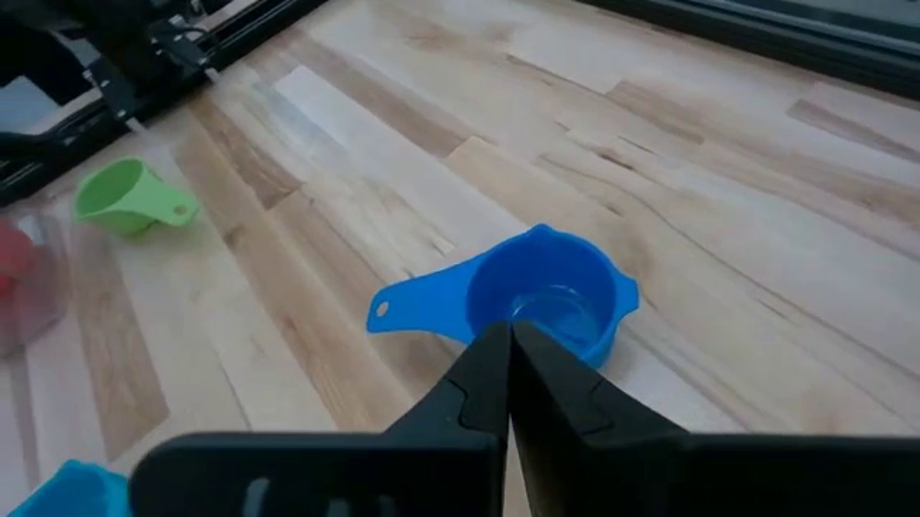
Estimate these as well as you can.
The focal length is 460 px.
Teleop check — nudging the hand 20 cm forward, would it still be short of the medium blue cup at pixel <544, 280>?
Nope
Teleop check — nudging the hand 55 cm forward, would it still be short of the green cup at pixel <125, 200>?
Nope
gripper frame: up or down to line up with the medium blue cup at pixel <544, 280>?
Down
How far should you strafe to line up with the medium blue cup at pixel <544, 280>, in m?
0.034 m to the right
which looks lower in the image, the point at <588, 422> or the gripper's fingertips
The point at <588, 422>
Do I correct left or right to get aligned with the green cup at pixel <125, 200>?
Left
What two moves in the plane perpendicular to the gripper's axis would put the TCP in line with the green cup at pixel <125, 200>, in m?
0.304 m to the left, 0.033 m down
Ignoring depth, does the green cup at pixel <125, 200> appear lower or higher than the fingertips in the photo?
Higher
